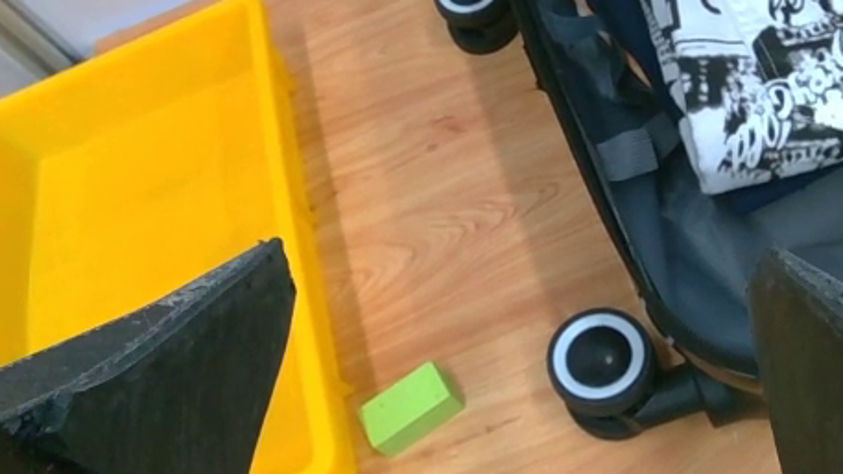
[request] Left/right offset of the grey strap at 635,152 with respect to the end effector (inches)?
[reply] right: 2.1 inches
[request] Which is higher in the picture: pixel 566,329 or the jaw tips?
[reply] the jaw tips
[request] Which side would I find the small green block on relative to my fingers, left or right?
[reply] left
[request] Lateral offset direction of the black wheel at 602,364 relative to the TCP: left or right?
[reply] right
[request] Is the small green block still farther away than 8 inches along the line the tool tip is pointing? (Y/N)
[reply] N
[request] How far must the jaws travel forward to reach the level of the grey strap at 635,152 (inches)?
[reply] 6.8 inches
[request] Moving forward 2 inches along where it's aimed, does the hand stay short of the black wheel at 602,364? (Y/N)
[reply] Y
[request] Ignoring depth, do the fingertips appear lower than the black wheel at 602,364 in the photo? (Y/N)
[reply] N
